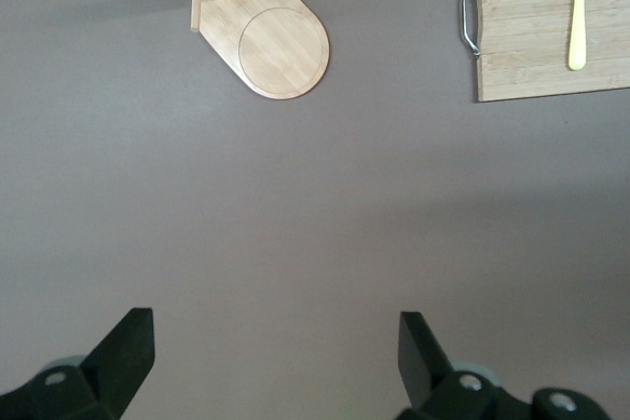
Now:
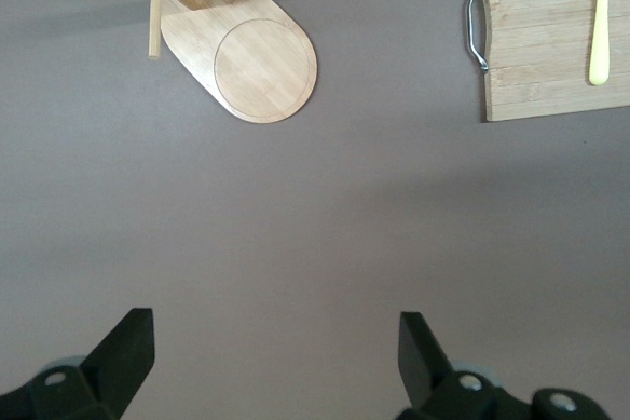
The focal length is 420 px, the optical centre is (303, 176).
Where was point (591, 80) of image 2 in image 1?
[570, 66]
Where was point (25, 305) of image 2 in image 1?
[61, 260]
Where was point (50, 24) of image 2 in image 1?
[96, 9]
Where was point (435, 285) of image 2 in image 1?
[431, 250]
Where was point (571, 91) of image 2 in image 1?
[553, 75]
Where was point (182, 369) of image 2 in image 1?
[200, 324]
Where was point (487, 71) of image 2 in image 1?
[478, 57]
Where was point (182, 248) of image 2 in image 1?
[205, 211]
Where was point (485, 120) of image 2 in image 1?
[477, 100]
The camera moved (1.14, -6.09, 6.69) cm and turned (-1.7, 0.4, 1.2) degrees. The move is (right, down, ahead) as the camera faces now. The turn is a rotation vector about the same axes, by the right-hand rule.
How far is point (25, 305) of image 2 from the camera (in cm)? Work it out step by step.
In image 1: (61, 260)
Lens distortion: small
Corrected for the turn = (61, 260) rotated by (1.7, -0.4, -1.2) degrees = (60, 252)
Parallax in y = 252 - 305 = -53 px
Pixels from centre = 252 - 176 = 76 px
Depth = (focal length · move down - pixels from centre · move ahead) / parallax = (420 · (-6.09) - 76 · 6.69) / (-53) = (-2557.8 - 508.44) / (-53) = -3066.24 / (-53) = 57.9 cm
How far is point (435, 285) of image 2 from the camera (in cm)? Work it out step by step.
In image 1: (431, 250)
Lens distortion: small
Corrected for the turn = (431, 250) rotated by (1.7, -0.4, -1.2) degrees = (429, 234)
Parallax in y = 234 - 285 = -51 px
Pixels from centre = 234 - 176 = 58 px
Depth = (focal length · move down - pixels from centre · move ahead) / parallax = (420 · (-6.09) - 58 · 6.69) / (-51) = (-2557.8 - 388.02) / (-51) = -2945.82 / (-51) = 57.8 cm
